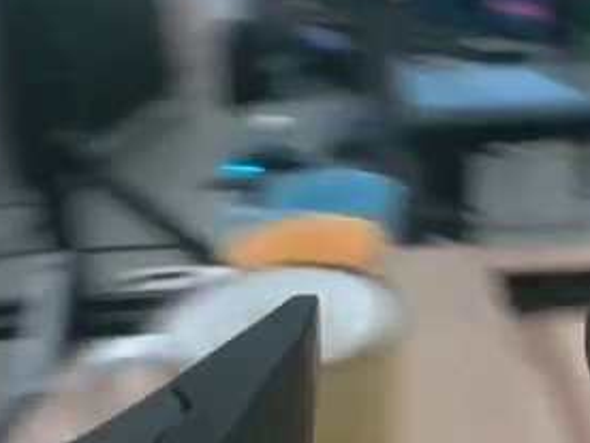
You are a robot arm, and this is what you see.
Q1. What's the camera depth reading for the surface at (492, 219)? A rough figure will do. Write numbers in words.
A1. three hundred three centimetres

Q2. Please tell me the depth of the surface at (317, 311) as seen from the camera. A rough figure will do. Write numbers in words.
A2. ten centimetres

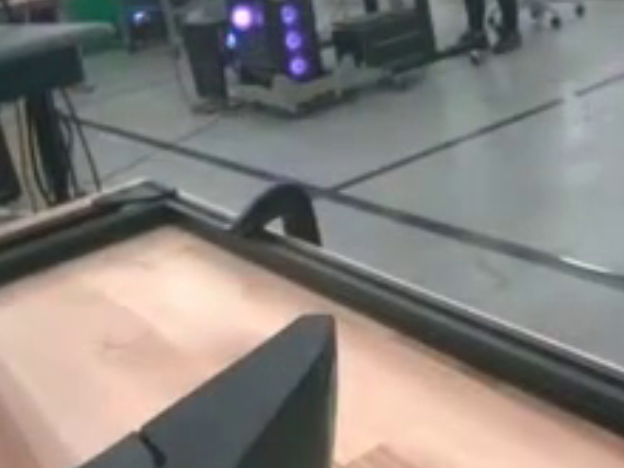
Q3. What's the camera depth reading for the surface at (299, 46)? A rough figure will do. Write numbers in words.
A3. four hundred eighty-four centimetres

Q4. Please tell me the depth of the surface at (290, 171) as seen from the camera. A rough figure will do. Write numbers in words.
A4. three hundred ninety-eight centimetres

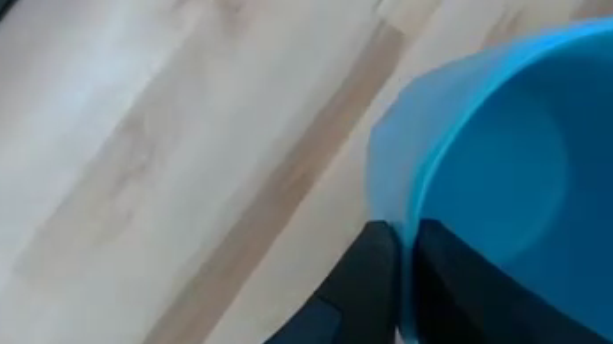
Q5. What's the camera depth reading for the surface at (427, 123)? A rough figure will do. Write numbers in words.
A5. eleven centimetres

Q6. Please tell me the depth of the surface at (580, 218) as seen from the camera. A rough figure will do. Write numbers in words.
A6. sixteen centimetres

